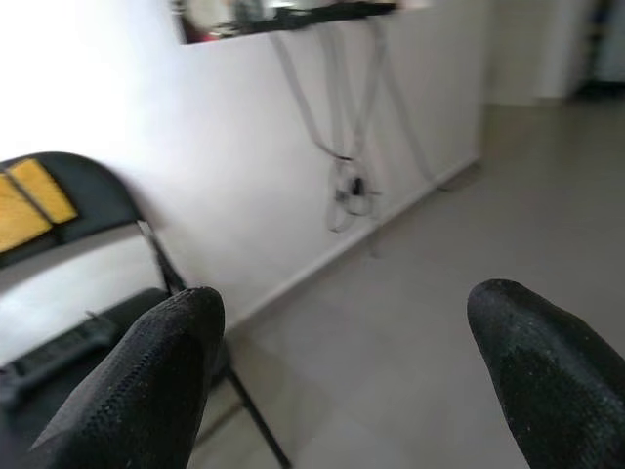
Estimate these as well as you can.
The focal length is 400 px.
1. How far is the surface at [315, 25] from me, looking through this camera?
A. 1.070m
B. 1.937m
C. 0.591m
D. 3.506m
A
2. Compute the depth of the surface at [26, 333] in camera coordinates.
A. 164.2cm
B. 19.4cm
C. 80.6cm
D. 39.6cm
C
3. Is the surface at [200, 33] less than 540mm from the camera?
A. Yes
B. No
B
